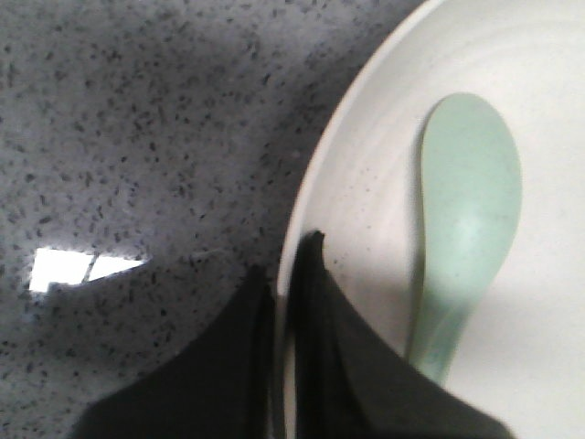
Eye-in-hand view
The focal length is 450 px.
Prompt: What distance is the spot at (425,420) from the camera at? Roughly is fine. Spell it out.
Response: six centimetres

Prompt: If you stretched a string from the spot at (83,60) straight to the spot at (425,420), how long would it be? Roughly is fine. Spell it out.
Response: thirteen centimetres

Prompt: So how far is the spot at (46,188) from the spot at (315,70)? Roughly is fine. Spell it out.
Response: nine centimetres

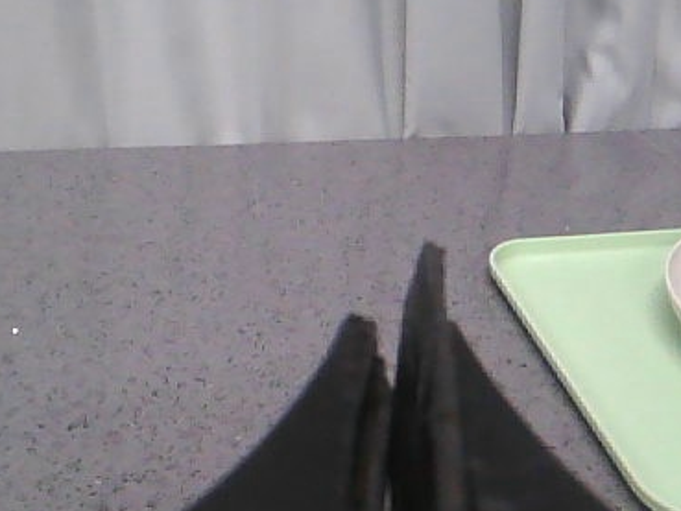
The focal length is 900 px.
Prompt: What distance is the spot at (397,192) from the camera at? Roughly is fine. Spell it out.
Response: seventy-three centimetres

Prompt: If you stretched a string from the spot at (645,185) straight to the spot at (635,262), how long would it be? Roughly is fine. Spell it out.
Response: sixteen centimetres

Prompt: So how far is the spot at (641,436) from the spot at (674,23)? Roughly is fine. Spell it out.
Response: fifty-two centimetres

